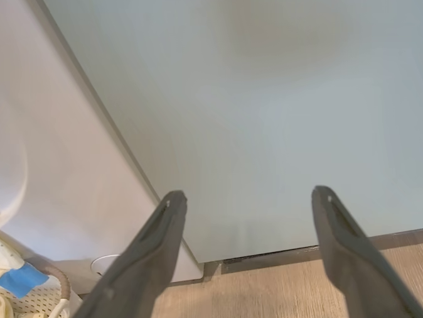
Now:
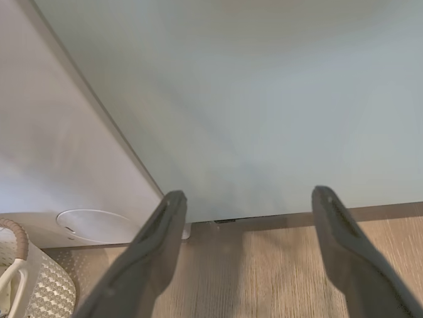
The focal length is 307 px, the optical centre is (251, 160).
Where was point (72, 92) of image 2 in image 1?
[124, 161]
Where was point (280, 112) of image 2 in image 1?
[272, 167]
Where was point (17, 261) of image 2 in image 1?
[62, 300]
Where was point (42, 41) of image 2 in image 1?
[109, 129]
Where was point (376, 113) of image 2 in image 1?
[342, 164]
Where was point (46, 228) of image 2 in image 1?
[81, 275]
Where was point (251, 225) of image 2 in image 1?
[255, 264]
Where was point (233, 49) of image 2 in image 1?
[237, 128]
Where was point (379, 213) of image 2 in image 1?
hidden
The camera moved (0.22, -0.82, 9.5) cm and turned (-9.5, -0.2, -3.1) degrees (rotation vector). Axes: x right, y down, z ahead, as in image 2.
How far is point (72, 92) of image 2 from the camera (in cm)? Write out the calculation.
Same point in image 1: (124, 161)
Lens distortion: small
With the camera's turn undone = (124, 161) rotated by (9.5, 0.2, 3.1) degrees = (125, 103)
Shift in x = 125 − 72 = 53 px
Pixels from centre = 125 − 251 = -126 px
Depth = (focal length × move right − pixels from centre × move ahead) ÷ shift = (307 × 0.22 − (-126) × 9.5) ÷ 53 = (67.54 − (-1197)) ÷ 53 = 1264.54 ÷ 53 = 23.9 cm
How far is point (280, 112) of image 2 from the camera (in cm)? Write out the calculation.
Same point in image 1: (272, 167)
Lens distortion: small
With the camera's turn undone = (272, 167) rotated by (9.5, 0.2, 3.1) degrees = (274, 117)
Shift in x = 274 − 280 = -6 px, too small to triangulate
Estimated depth ≈ 25.6 cm
